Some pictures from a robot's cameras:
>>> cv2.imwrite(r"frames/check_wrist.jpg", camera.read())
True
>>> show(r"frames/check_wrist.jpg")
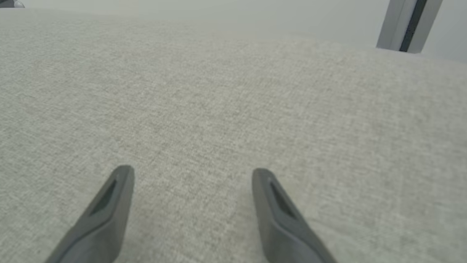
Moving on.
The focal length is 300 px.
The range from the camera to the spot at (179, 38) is 0.25 meters.
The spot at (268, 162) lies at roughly 0.13 meters from the camera.
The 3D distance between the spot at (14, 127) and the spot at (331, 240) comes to 0.16 meters.
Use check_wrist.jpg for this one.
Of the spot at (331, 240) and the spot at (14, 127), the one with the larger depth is the spot at (14, 127).
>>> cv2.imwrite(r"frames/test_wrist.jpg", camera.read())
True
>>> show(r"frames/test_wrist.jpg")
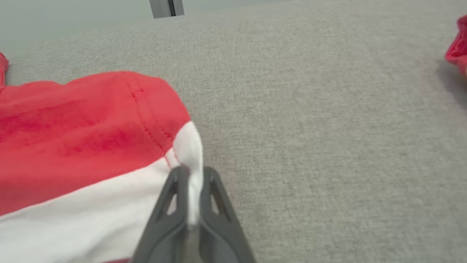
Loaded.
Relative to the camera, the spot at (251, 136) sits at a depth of 0.17 meters.
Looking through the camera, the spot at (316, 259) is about 0.12 meters away.
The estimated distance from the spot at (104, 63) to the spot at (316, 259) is 0.22 meters.
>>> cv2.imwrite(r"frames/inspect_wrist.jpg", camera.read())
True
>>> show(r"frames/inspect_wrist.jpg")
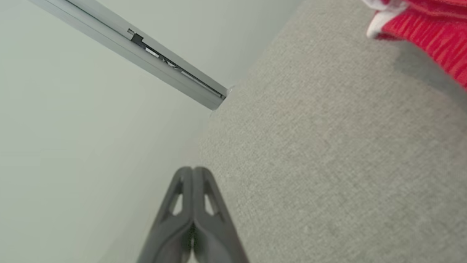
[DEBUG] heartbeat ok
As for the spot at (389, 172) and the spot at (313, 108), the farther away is the spot at (313, 108).
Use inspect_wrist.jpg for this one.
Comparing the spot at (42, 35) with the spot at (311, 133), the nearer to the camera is the spot at (311, 133).
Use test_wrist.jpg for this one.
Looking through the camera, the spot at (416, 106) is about 0.18 meters away.
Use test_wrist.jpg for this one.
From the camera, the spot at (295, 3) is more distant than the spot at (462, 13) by 0.06 meters.
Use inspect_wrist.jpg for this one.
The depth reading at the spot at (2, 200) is 0.77 meters.
